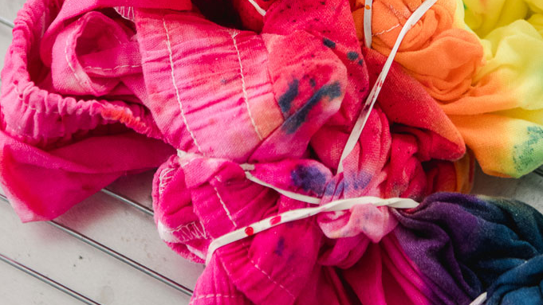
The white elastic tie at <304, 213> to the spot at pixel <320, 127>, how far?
3.9 cm

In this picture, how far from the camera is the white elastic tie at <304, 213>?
75.2 cm

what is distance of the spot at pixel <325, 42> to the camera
75.5 cm

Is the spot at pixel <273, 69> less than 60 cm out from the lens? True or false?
False

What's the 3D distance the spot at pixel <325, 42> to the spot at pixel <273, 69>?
2.6 cm

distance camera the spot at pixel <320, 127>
76.1 cm

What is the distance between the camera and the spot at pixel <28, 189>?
81.5 cm

